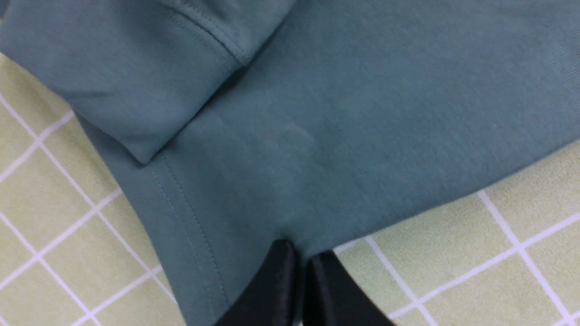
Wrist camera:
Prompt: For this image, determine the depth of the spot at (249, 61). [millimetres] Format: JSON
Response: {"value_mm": 149}

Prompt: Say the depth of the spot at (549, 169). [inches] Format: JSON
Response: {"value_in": 6}

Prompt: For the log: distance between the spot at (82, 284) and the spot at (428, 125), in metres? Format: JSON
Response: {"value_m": 0.18}

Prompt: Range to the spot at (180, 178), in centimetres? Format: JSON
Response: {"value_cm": 17}

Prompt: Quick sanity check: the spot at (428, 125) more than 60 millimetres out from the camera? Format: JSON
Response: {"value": true}

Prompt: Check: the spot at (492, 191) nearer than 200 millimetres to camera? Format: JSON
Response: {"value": true}

